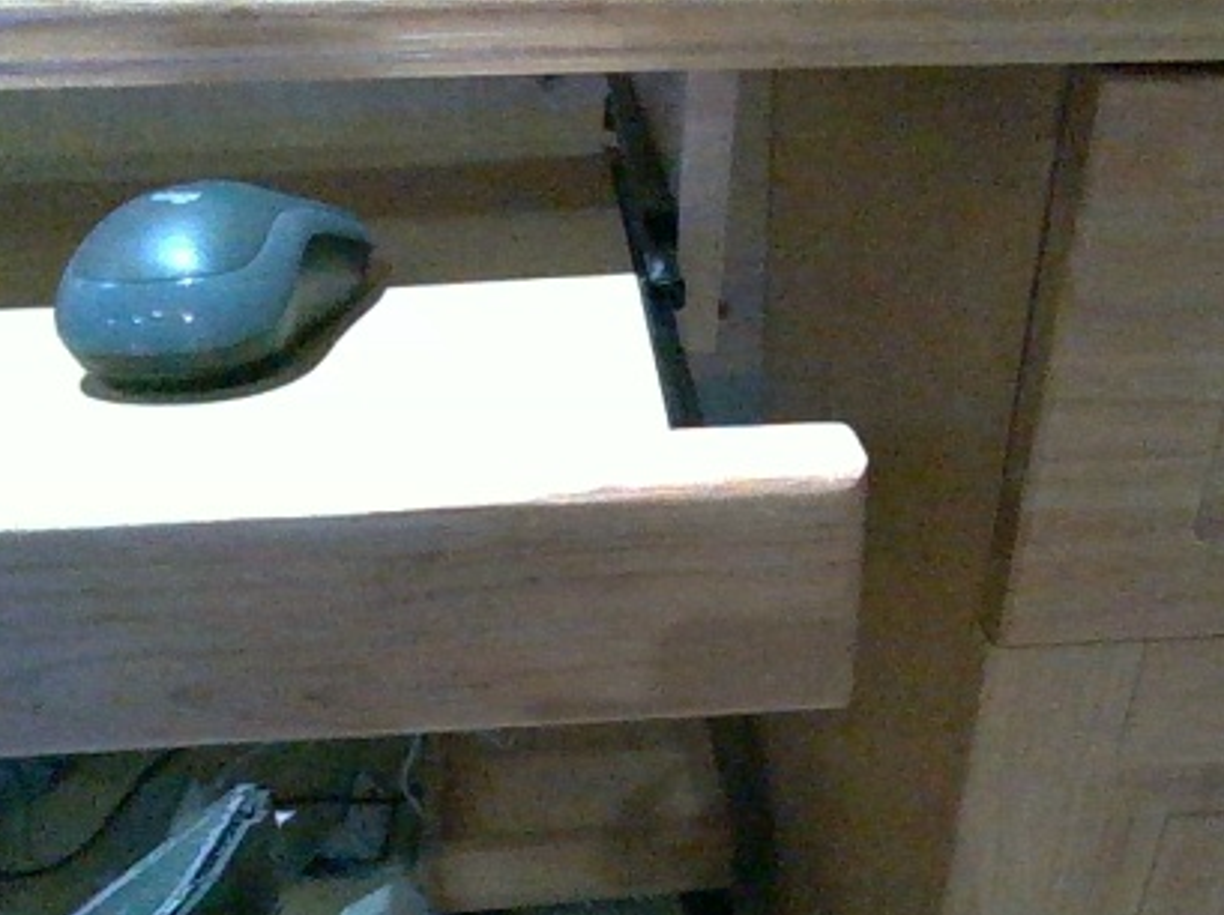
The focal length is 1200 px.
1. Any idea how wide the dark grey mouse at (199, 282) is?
around 3.0 inches
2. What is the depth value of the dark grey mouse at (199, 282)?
around 10.3 inches
